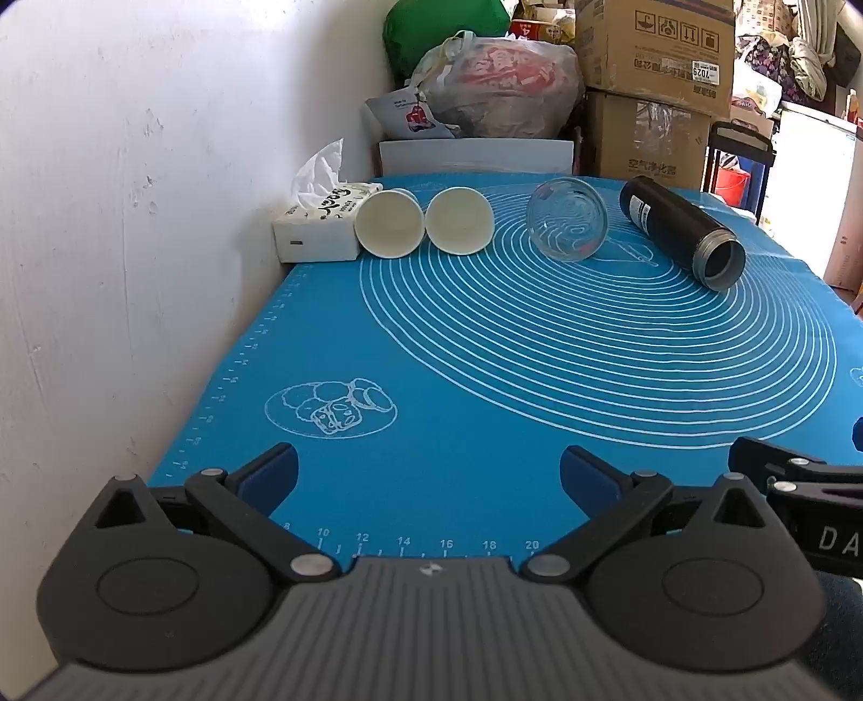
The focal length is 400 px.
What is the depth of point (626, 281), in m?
0.348
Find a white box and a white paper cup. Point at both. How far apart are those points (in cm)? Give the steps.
White box: at (415, 157), depth ≈ 69.2 cm
White paper cup: at (459, 217), depth ≈ 38.3 cm
Gap across the image ≈ 24.0 cm
Depth gap = 69.2 - 38.3 = 30.9 cm
Distance = √(gap across the image² + depth gap²) = √(24.0² + 30.9²) = 39.1 cm
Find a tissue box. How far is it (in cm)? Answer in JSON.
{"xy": [319, 234], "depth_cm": 38.7}
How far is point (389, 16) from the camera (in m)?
0.682
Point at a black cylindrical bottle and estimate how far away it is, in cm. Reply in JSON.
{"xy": [687, 234], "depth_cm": 32.6}
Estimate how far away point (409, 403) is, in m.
0.241
